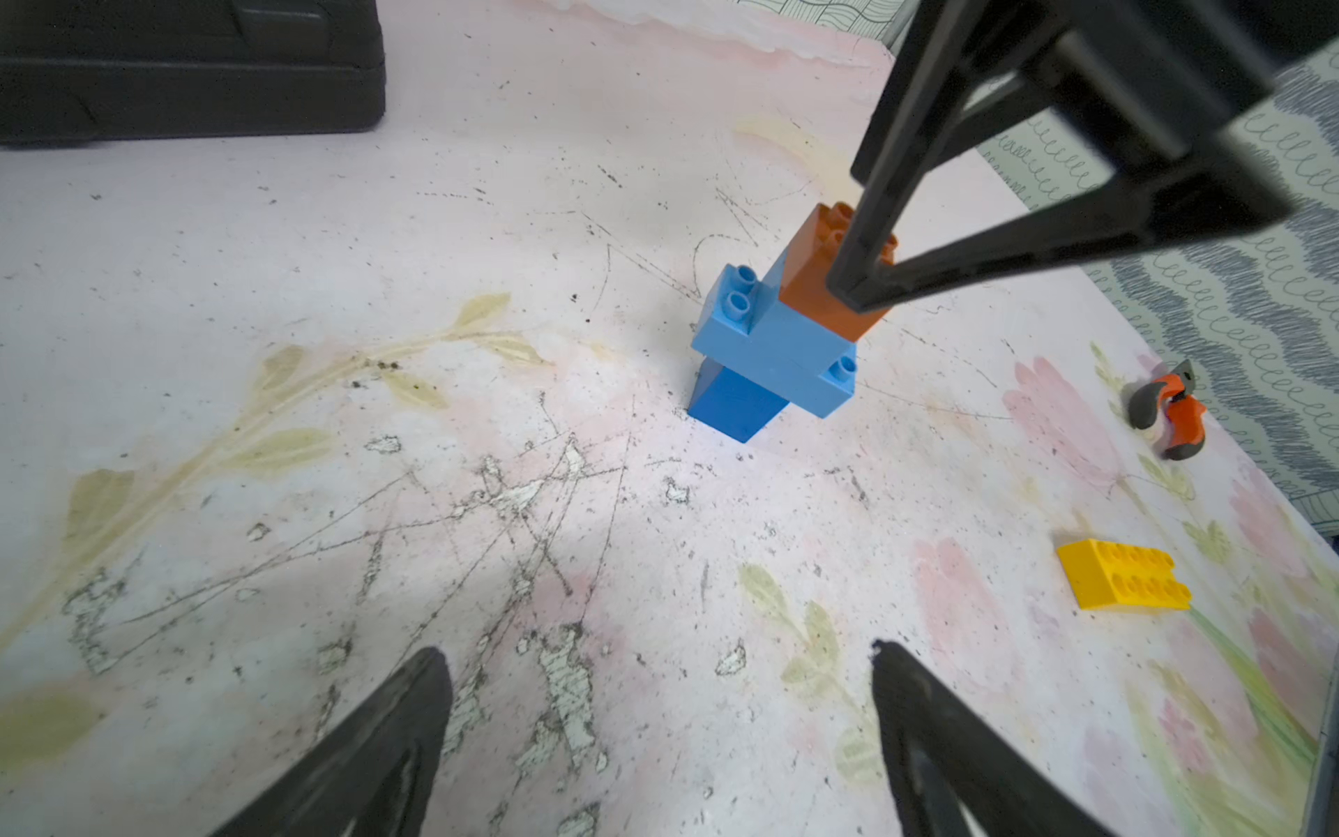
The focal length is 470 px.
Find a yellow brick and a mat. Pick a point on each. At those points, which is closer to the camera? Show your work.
Yellow brick: pixel (1121, 577), depth ≈ 24.7 cm
Mat: pixel (291, 252), depth ≈ 18.7 cm
Comparison: 18.7 < 24.7
Closer to the camera: mat
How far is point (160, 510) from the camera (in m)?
0.135
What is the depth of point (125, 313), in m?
0.155
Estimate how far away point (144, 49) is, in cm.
16.1
